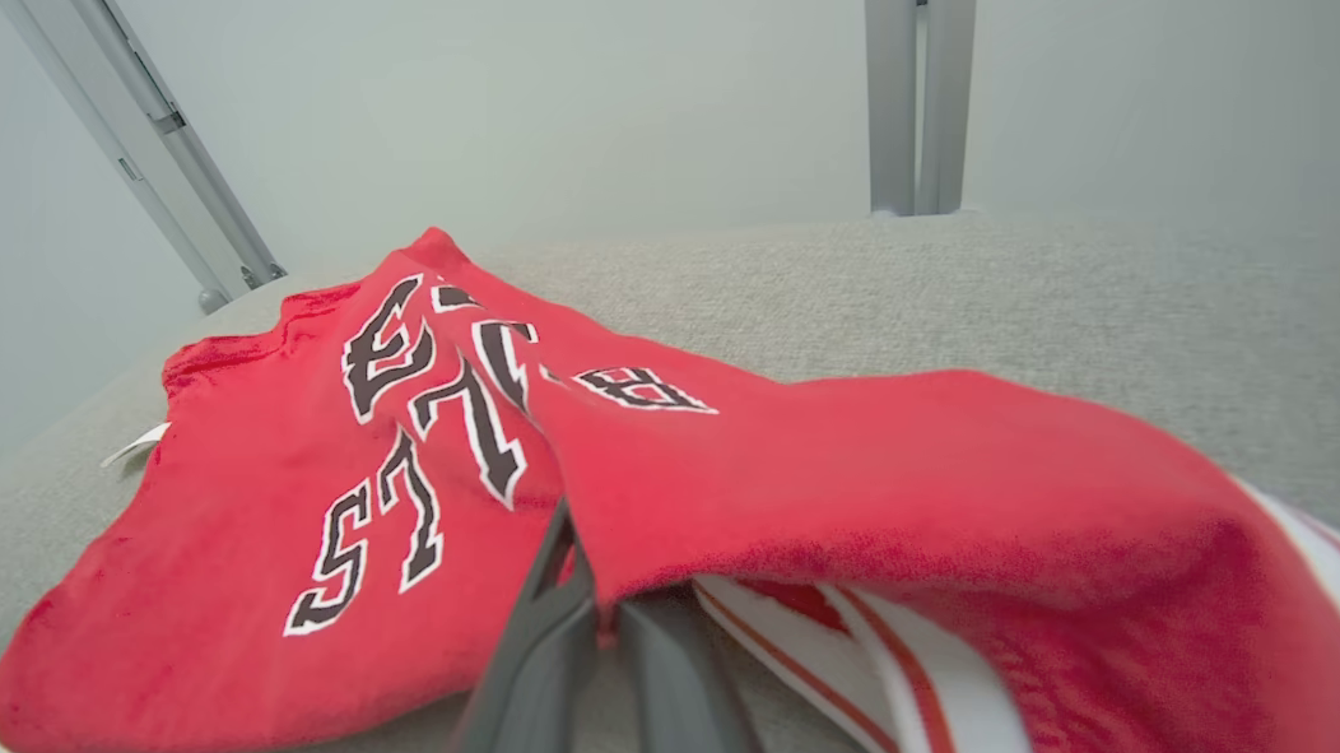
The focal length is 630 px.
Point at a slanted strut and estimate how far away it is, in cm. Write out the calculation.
Position in the image: (139, 136)
Edge pixels: (110, 159), (179, 112)
Size in pixels = sqrt((179 - 110)^2 + (159 - 112)^2) = 83 px
Real size ≈ 12.8 cm
Depth = focal length * real size / size in pixels = 630 * 12.8 / 83 = 97.2 cm
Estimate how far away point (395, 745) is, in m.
0.158
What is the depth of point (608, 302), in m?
0.300
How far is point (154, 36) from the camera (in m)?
0.870
